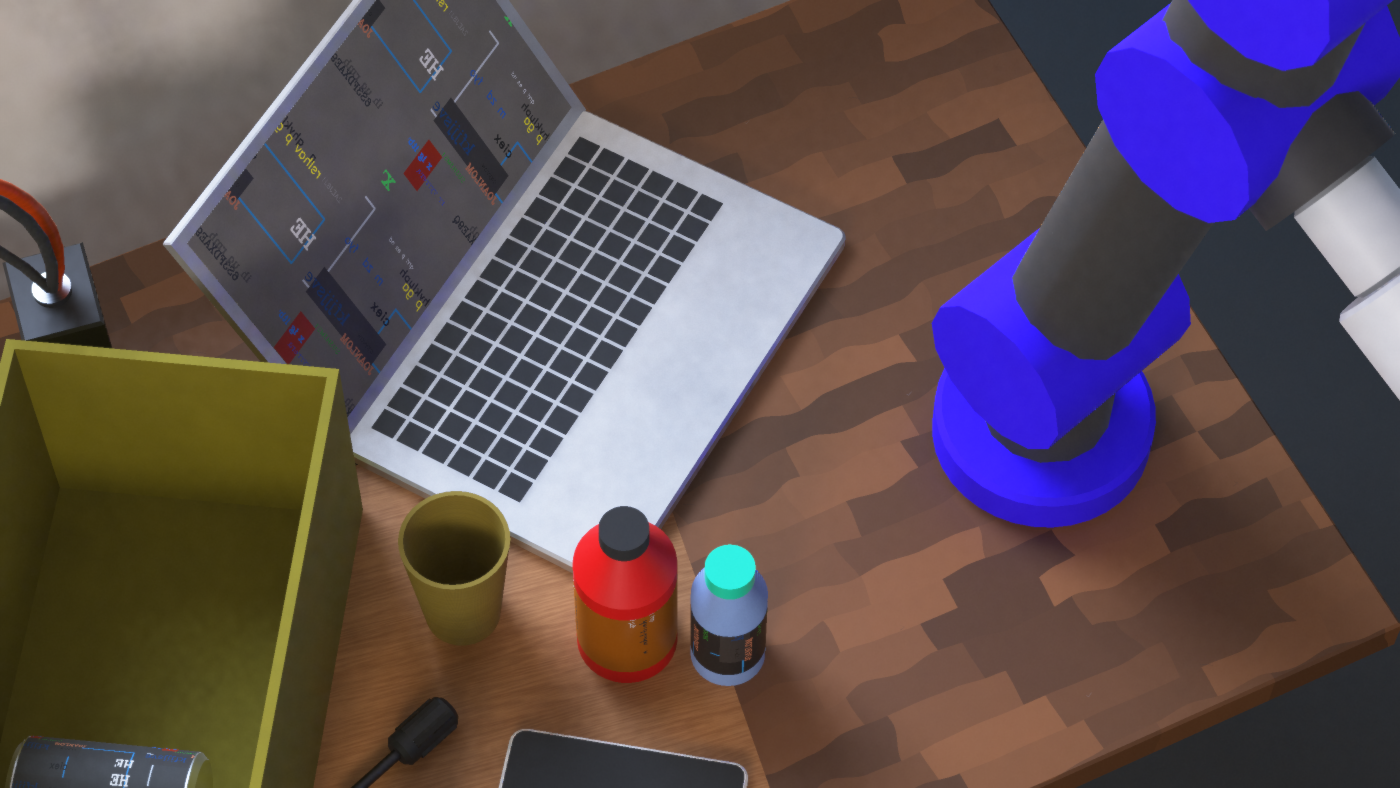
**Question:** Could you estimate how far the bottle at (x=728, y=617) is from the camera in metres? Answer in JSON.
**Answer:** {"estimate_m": 1.96}

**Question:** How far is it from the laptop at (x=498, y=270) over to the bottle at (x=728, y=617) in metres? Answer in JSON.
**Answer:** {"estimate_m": 0.34}

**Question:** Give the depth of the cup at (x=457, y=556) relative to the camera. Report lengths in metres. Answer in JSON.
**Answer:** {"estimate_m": 2.04}

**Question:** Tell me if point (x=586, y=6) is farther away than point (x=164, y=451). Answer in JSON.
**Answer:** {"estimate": true}

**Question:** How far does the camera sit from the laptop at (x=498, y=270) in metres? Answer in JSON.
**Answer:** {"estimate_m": 2.17}

